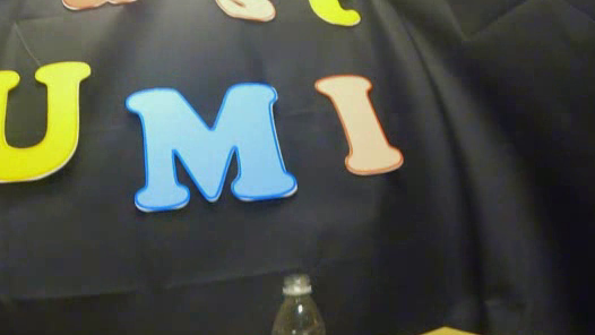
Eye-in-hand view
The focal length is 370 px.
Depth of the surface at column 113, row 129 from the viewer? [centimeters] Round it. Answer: 65 cm
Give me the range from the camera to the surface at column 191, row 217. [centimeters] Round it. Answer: 66 cm
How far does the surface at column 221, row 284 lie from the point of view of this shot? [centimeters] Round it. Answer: 65 cm
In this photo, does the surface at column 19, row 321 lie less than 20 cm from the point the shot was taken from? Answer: no
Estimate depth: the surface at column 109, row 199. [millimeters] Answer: 608 mm
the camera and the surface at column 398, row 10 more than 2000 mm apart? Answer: no
